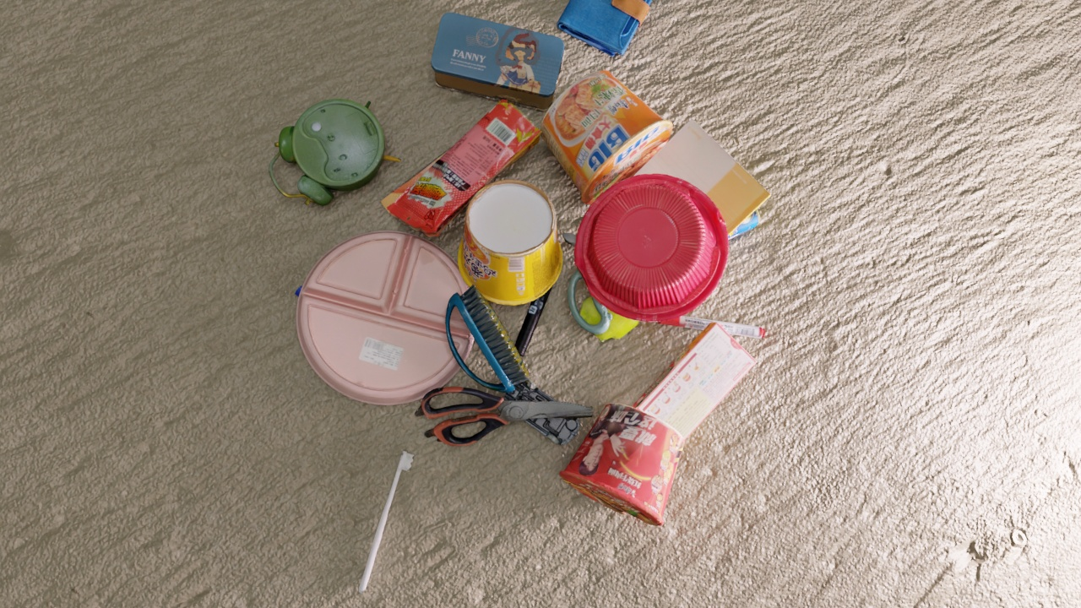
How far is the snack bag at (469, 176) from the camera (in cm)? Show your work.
Edge pixels: (403, 222), (521, 112)
Physical span across the view ≈ 20.9 cm
Span in the image = √((521 − 403)² + (222 − 112)²) = 161 px
Focal length ≈ 770 px
Distance from the camera = focal length × physical span / span in the image = 770 × 20.9 / 161 = 100.0 cm
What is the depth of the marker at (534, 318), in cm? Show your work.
Edge pixels: (550, 289), (523, 356)
Physical span across the view ≈ 9.6 cm
Span in the image = √((550 − 523)² + (356 − 289)²) = 72 px
Distance from the camera = focal length × physical span / span in the image = 770 × 9.6 / 72 = 102.7 cm
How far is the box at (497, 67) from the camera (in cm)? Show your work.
Edge pixels: (433, 46), (558, 75)
Physical span across the view ≈ 17.3 cm
Span in the image = √((558 − 433)² + (75 − 46)²) = 128 px
Distance from the camera = focal length × physical span / span in the image = 770 × 17.3 / 128 = 104.1 cm
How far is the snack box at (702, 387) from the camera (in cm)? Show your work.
Edge pixels: (734, 339), (660, 420)
Physical span across the view ≈ 14.4 cm
Span in the image = √((734 − 660)² + (420 − 339)²) = 110 px
Distance from the camera = focal length × physical span / span in the image = 770 × 14.4 / 110 = 100.8 cm
